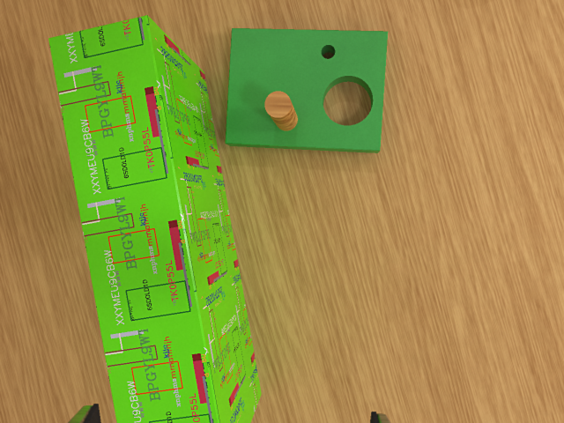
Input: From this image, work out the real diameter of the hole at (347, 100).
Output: 3 cm
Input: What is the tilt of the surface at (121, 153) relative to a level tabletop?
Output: 0°
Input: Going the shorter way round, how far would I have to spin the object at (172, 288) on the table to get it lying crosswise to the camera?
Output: 80°
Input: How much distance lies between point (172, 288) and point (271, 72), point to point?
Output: 15 cm
